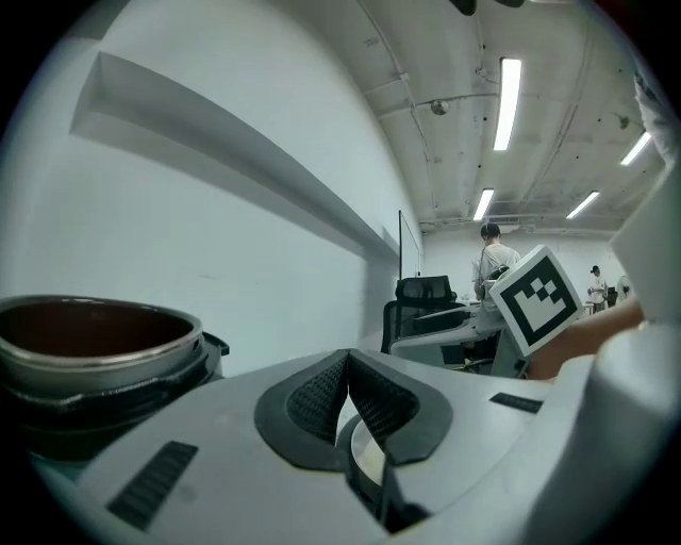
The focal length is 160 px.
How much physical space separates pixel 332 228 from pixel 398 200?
1.32 meters

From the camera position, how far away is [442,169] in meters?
2.31

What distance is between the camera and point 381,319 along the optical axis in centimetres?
160.4

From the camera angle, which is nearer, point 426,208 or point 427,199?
point 427,199

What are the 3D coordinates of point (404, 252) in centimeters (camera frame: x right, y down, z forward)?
(48.2, -14.2, 121.6)

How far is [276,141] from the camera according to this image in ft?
1.33

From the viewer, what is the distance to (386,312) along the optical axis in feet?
3.27

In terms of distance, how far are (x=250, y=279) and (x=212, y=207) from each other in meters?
0.27

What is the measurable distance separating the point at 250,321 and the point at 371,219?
2.963ft

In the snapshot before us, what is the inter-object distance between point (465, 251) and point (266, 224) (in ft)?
16.12

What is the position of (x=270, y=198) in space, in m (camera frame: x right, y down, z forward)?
(-0.291, -0.290, 0.581)

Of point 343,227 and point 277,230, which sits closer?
point 277,230

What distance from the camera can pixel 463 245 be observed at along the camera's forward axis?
387.3 cm

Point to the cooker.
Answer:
[96, 351]

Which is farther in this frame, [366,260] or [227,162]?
[366,260]

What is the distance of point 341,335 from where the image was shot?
3.208 ft

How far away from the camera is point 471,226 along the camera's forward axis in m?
3.90

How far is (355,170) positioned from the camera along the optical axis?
86.5 cm
